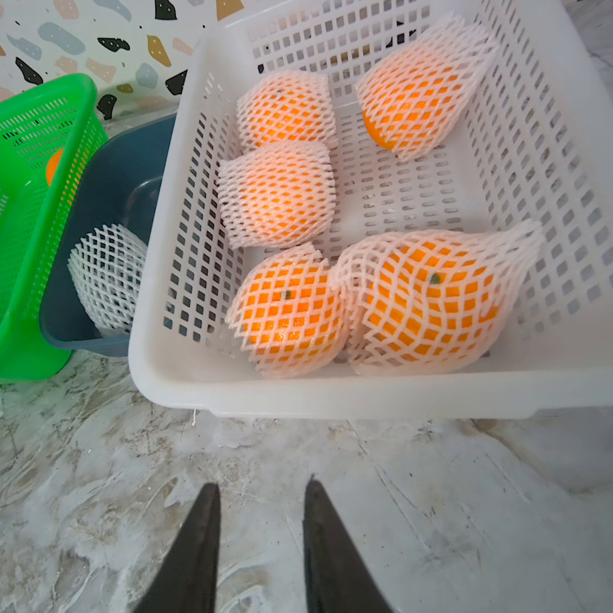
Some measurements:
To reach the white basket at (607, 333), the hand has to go right.
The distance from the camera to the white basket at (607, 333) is fifteen centimetres.
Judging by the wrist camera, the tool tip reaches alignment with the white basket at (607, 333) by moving up.
